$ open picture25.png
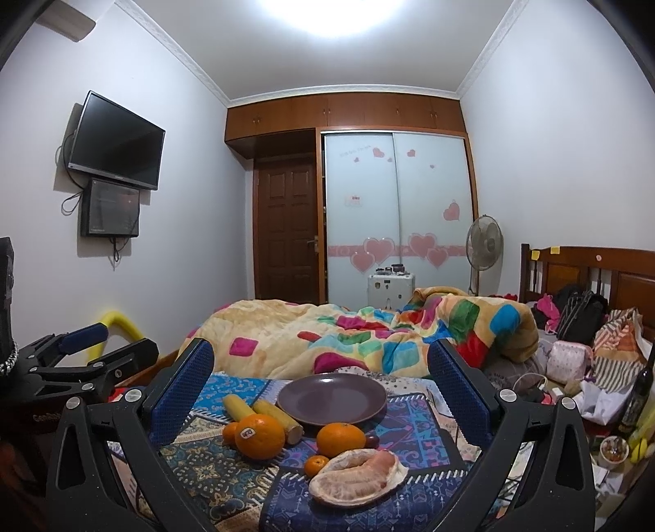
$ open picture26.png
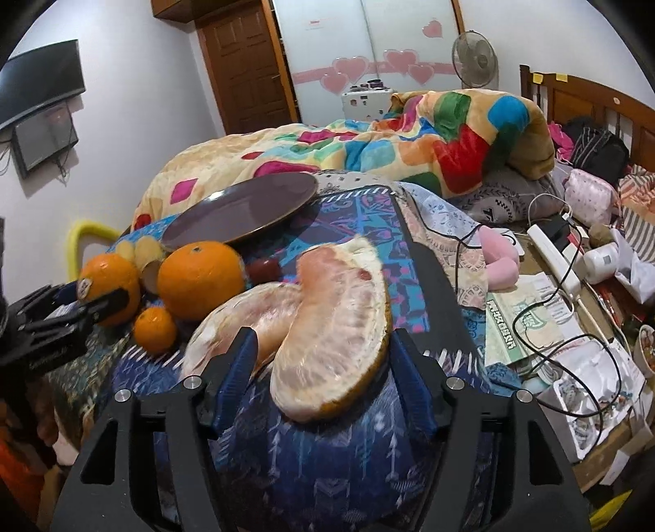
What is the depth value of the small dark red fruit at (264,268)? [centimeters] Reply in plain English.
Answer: The range from the camera to the small dark red fruit at (264,268) is 17.8 cm.
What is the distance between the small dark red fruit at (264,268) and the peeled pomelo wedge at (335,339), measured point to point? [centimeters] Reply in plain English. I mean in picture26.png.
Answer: The actual distance between the small dark red fruit at (264,268) and the peeled pomelo wedge at (335,339) is close to 9.0 cm.
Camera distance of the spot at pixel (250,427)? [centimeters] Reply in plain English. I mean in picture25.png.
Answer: Along the camera's viewing axis, the spot at pixel (250,427) is 26.5 cm out.
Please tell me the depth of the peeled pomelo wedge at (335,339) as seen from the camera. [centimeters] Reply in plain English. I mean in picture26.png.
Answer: The peeled pomelo wedge at (335,339) is at a depth of 10.8 cm.
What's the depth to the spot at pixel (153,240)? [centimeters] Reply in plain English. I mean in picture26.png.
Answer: The estimated depth of the spot at pixel (153,240) from the camera is 23.9 cm.
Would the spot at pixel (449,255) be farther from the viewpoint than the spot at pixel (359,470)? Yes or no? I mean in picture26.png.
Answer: Yes
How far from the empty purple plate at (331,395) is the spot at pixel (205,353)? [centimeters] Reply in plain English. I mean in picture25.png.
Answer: The estimated distance from the empty purple plate at (331,395) to the spot at pixel (205,353) is 40.3 cm.
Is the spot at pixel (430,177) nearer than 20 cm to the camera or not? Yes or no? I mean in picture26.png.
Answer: No
